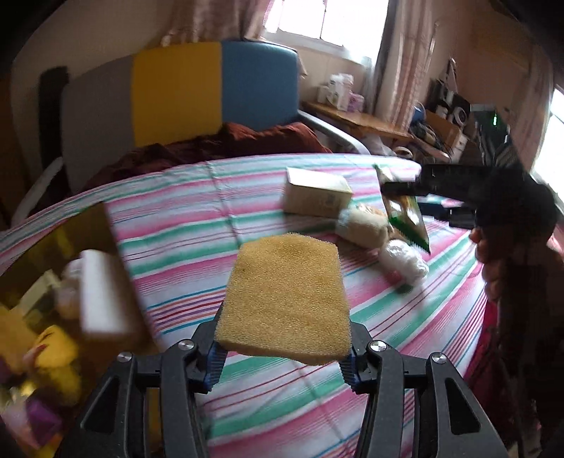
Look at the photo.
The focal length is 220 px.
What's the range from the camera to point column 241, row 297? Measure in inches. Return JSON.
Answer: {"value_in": 3}
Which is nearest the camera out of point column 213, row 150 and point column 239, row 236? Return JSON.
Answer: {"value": "point column 239, row 236"}
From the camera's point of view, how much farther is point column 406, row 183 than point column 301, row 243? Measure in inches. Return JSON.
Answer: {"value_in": 2}
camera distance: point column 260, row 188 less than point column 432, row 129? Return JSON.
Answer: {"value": true}
